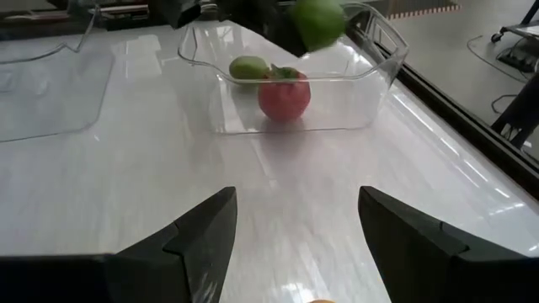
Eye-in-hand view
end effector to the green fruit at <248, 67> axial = 32.0 centimetres.
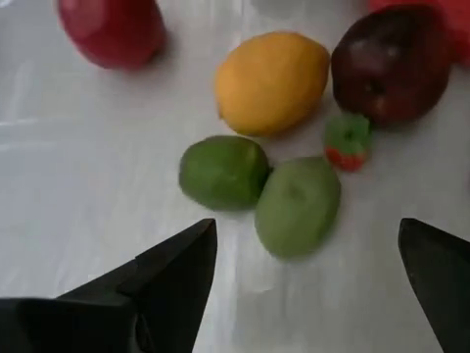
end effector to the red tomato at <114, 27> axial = 13.5 centimetres.
